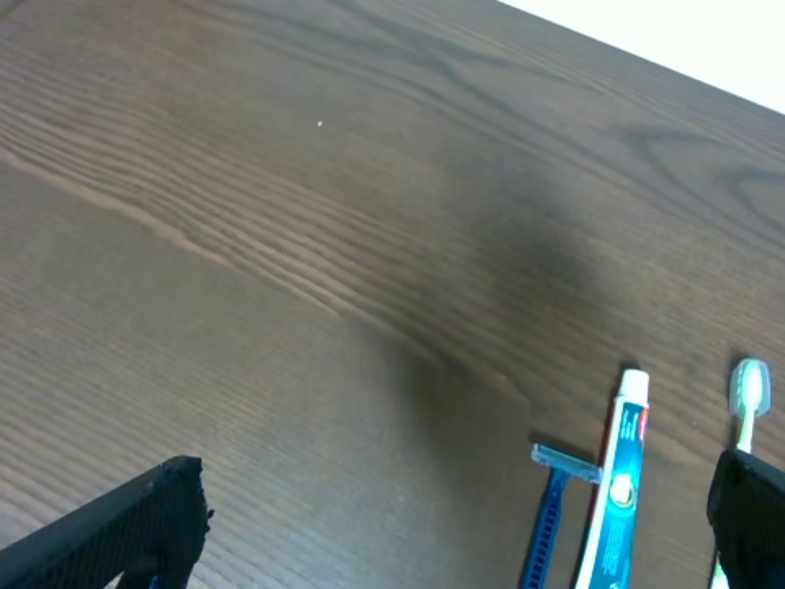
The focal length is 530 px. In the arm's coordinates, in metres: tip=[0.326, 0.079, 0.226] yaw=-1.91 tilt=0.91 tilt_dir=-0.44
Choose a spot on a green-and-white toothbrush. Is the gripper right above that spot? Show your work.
Green-and-white toothbrush: at (749, 393)
Going straight down, the gripper lands at: (393, 527)
Offset right in the image ~ 0.226 m
Offset up in the image ~ 0.080 m
Image right, in the arm's axes = (cos(yaw), sin(yaw)) = (cos(-1.91), sin(-1.91)) = (-0.333, -0.943)
Image up, in the arm's axes = (-sin(yaw), cos(yaw)) = (0.943, -0.333)
Move = offset right * image right + offset up * image up = 0.226 * (-0.333, -0.943) + 0.080 * (0.943, -0.333) = (0.000, -0.240) m
Goal = tip + move = (0.326, 0.079) + (0.000, -0.240) = (0.326, -0.161) m
Distance to move = sqrt(0.000**2 + (-0.240)**2) = 0.240 m
Lined up (within 0.02 m)? 0.240 >= 0.02, so no
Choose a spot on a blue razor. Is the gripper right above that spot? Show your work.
Blue razor: at (550, 508)
Going straight down, the gripper lands at: (393, 527)
Offset right in the image ~ 0.092 m
Offset up in the image ~ 0.011 m
Image right, in the arm's axes = (cos(yaw), sin(yaw)) = (cos(-1.91), sin(-1.91)) = (-0.333, -0.943)
Image up, in the arm's axes = (-sin(yaw), cos(yaw)) = (0.943, -0.333)
Move = offset right * image right + offset up * image up = 0.092 * (-0.333, -0.943) + 0.011 * (0.943, -0.333) = (-0.020, -0.090) m
Goal = tip + move = (0.326, 0.079) + (-0.020, -0.090) = (0.306, -0.011) m
Distance to move = sqrt((-0.020)**2 + (-0.090)**2) = 0.092 m
Lined up (within 0.02 m)? 0.092 >= 0.02, so no
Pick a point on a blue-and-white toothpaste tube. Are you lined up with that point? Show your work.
Blue-and-white toothpaste tube: at (623, 475)
Going straight down, the gripper lands at: (393, 527)
Offset right in the image ~ 0.135 m
Offset up in the image ~ 0.029 m
Image right, in the arm's axes = (cos(yaw), sin(yaw)) = (cos(-1.91), sin(-1.91)) = (-0.333, -0.943)
Image up, in the arm's axes = (-sin(yaw), cos(yaw)) = (0.943, -0.333)
Move = offset right * image right + offset up * image up = 0.135 * (-0.333, -0.943) + 0.029 * (0.943, -0.333) = (-0.018, -0.137) m
Goal = tip + move = (0.326, 0.079) + (-0.018, -0.137) = (0.308, -0.058) m
Distance to move = sqrt((-0.018)**2 + (-0.137)**2) = 0.138 m
Lined up (within 0.02 m)? 0.138 >= 0.02, so no
